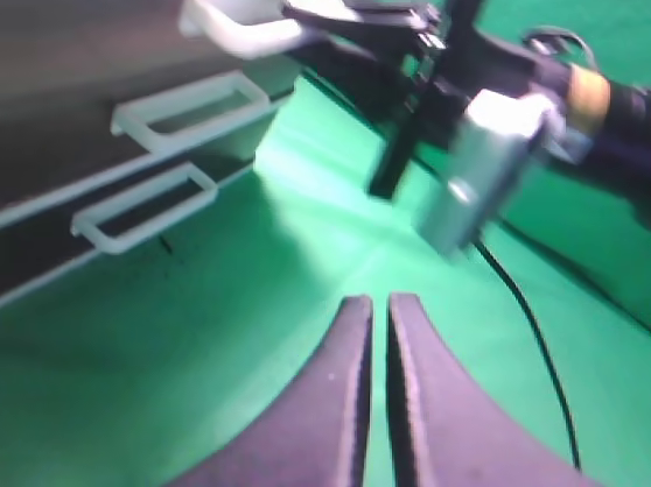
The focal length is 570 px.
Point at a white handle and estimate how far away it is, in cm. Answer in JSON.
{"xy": [86, 219], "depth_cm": 36.4}
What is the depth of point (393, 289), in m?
0.55
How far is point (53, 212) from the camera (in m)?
0.34
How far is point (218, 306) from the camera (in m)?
0.44
